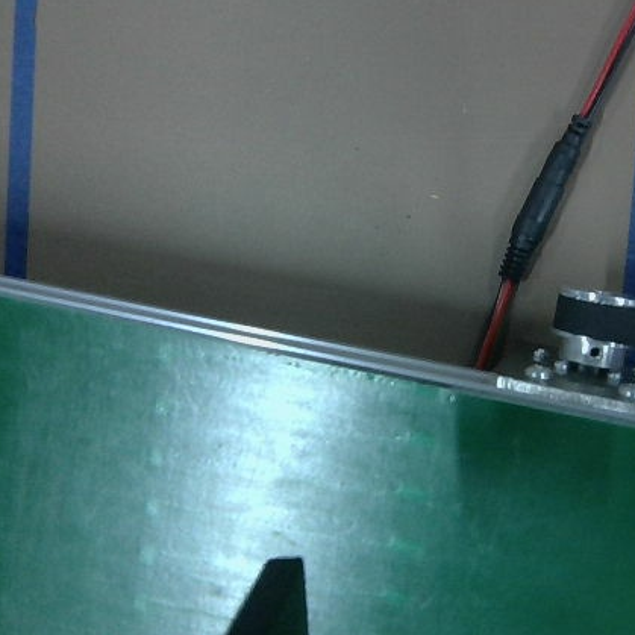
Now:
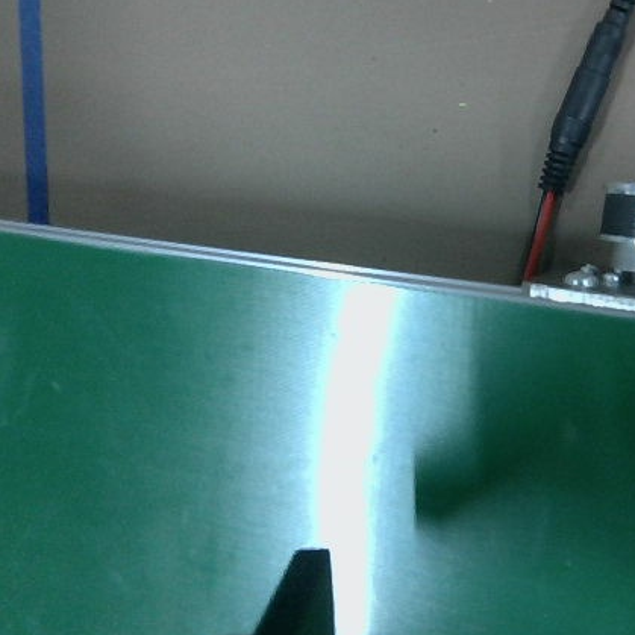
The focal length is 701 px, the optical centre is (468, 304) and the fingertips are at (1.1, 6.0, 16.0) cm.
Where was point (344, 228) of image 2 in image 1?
[320, 296]
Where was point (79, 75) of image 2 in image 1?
[70, 134]
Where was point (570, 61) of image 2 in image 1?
[531, 170]
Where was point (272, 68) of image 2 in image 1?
[260, 147]
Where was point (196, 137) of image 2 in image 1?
[182, 201]
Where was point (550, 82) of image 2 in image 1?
[513, 185]
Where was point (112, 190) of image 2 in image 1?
[94, 243]
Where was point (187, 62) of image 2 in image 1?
[178, 133]
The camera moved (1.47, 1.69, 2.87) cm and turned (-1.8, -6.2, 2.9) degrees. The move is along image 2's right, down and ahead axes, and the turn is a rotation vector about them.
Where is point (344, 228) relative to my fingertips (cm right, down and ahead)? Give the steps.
Same point in image 1: (320, 296)
Lens distortion: small
With the camera's turn undone = (320, 296) rotated by (1.8, 6.2, -2.9) degrees = (397, 280)
Shift in x = 397 - 344 = 53 px
Pixels from centre = 397 - 468 = -71 px
Depth = (focal length · move right - pixels from centre · move ahead) / shift = (701 · 1.47 - (-71) · 2.87) / 53 = (1030.47 - (-203.77)) / 53 = 1234.24 / 53 = 23.3 cm
Right of the camera = (x - centre x) · depth / focal length = (344 - 468) · 23.3 / 701 = -4.1 cm
Down from the camera = (y - centre y) · depth / focal length = (228 - 304) · 23.3 / 701 = -2.5 cm
Offset = (right, down, depth) - fingertips = (-4.1, -2.5, 23.3) - (1.1, 6.0, 16.0) = (-5.2, -8.5, 7.3) cm
Between the fingers? no
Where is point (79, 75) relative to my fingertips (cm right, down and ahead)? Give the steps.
Same point in image 1: (70, 134)
Lens distortion: small
With the camera's turn undone = (70, 134) rotated by (1.8, 6.2, -2.9) degrees = (154, 138)
Shift in x = 154 - 79 = 75 px
Pixels from centre = 154 - 468 = -314 px
Depth = (focal length · move right - pixels from centre · move ahead) / shift = (701 · 1.47 - (-314) · 2.87) / 75 = (1030.47 - (-901.18)) / 75 = 1931.65 / 75 = 25.8 cm
Right of the camera = (x - centre x) · depth / focal length = (79 - 468) · 25.8 / 701 = -14.3 cm
Down from the camera = (y - centre y) · depth / focal length = (75 - 304) · 25.8 / 701 = -8.4 cm
Offset = (right, down, depth) - fingertips = (-14.3, -8.4, 25.8) - (1.1, 6.0, 16.0) = (-15.4, -14.4, 9.8) cm
Between the fingers? no
